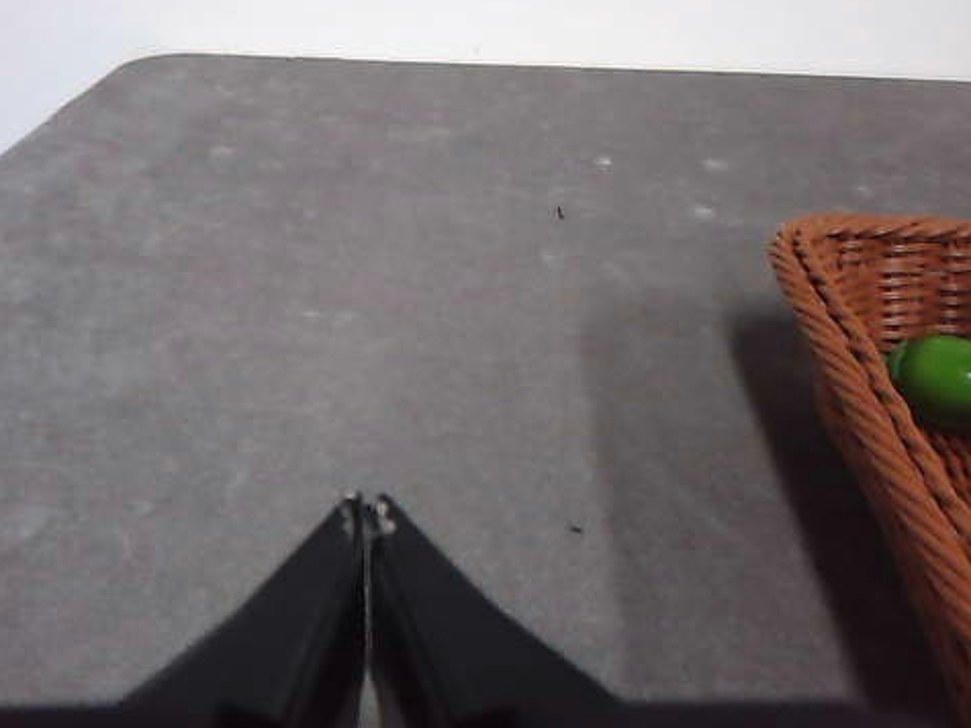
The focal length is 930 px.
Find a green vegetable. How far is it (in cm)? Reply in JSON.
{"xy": [949, 377], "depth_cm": 31.5}
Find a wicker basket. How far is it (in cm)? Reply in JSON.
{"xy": [871, 281], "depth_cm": 35.1}
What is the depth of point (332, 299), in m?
0.424
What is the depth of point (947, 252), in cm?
34.6
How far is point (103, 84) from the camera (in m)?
0.704
